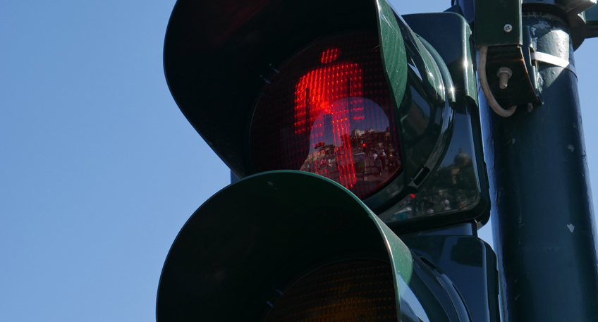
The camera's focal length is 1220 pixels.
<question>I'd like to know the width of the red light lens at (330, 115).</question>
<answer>18 centimeters</answer>
